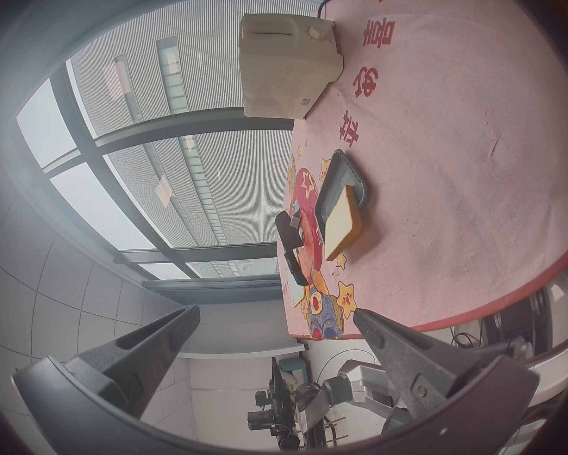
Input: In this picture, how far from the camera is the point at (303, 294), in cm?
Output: 50.8cm
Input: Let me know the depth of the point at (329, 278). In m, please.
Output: 0.323m
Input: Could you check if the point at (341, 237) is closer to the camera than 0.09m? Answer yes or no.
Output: no
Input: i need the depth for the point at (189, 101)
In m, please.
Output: 0.595m
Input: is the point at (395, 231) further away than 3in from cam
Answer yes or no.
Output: yes
